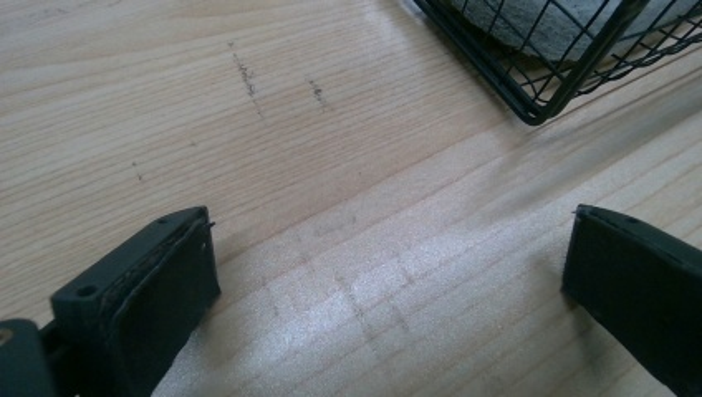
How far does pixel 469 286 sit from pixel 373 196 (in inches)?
1.47

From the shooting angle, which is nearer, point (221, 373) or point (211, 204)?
point (221, 373)

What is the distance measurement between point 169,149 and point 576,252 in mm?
121

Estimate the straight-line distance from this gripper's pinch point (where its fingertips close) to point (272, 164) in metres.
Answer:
0.04

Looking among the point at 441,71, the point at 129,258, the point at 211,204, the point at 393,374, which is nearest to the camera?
the point at 129,258

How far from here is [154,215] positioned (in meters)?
0.11

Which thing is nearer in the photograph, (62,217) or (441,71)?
(62,217)

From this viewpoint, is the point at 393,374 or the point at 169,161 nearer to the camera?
the point at 393,374

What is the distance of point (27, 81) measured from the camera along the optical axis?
0.430 feet

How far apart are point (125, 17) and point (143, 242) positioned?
12.8 cm

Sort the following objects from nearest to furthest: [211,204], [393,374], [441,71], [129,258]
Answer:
[129,258]
[393,374]
[211,204]
[441,71]

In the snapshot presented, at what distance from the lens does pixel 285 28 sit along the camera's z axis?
0.14 meters

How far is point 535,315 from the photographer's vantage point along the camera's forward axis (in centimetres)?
9.3

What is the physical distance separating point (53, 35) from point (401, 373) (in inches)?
7.02

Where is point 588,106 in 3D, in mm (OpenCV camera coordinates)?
(83, -32, 124)

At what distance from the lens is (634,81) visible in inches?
5.09

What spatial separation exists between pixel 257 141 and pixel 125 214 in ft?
0.15

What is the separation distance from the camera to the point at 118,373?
0.180ft

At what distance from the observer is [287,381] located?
87 millimetres

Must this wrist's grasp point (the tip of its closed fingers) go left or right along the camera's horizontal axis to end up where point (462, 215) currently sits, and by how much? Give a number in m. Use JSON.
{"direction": "right", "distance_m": 0.023}

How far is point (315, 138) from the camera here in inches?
4.70

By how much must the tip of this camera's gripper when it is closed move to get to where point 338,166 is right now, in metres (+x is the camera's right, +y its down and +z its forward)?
(-0.014, -0.018, 0.001)

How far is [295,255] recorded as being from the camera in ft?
0.33

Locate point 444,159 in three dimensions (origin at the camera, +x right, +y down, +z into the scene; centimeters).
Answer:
(3.0, -1.3, 11.5)

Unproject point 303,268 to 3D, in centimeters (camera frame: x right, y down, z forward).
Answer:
(-1.3, 1.9, 9.9)

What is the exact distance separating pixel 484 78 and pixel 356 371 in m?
0.11

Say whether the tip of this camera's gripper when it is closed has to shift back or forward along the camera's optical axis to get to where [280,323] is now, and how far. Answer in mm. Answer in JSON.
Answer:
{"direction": "back", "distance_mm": 21}
